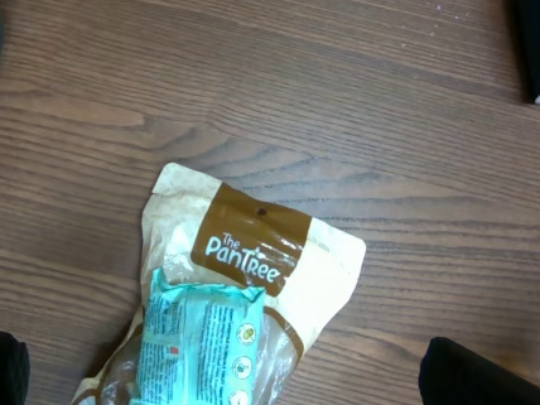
> Project the fingertip-to-teal packet at [192, 399] vector onto the approach axis: how long is it, in m? A rough figure will do.
About 0.10 m.
> what's the forward distance to the brown snack bag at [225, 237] from the fingertips along the tool axis
Report lengths in m. A rough figure will do.
About 0.17 m.
> The teal packet at [192, 399], left of the hand or right of it?
Left.
